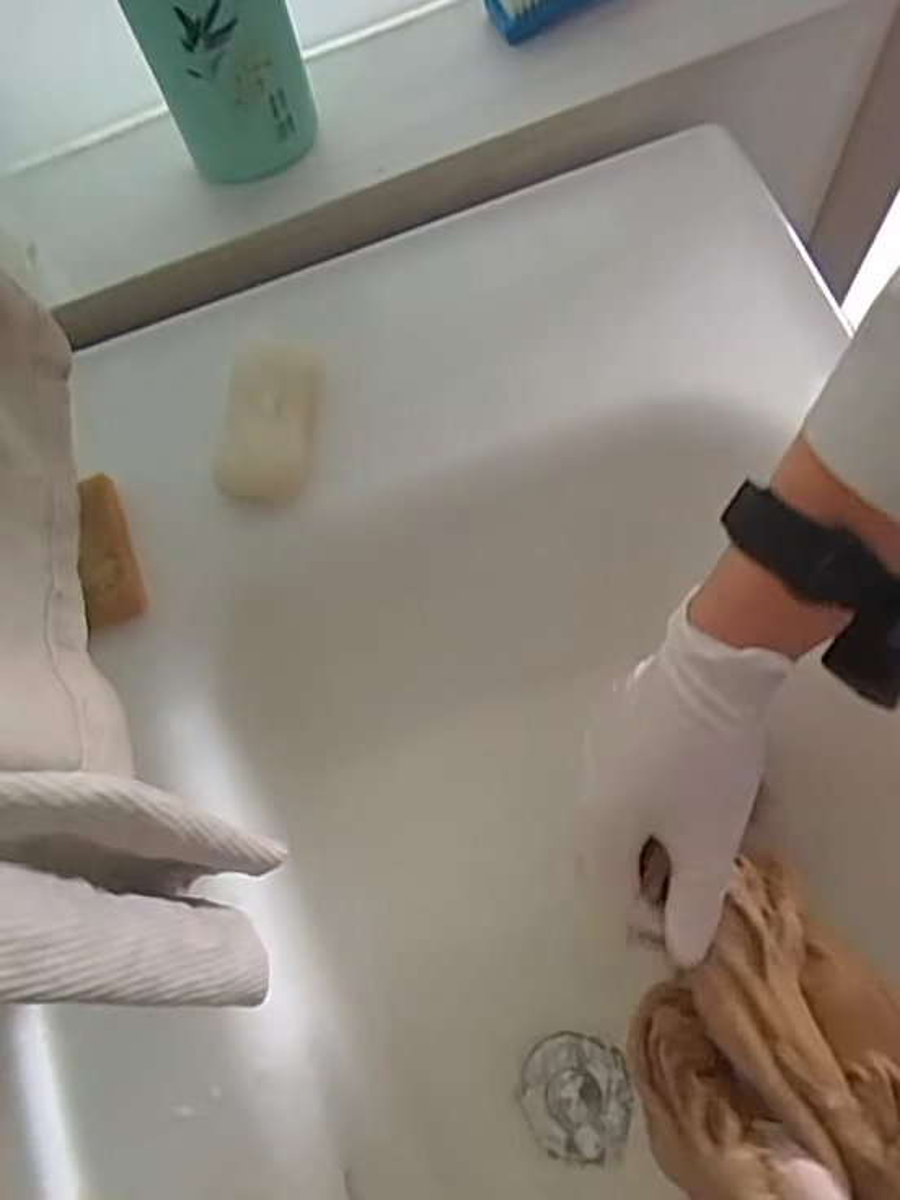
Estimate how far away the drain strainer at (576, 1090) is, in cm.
50.4
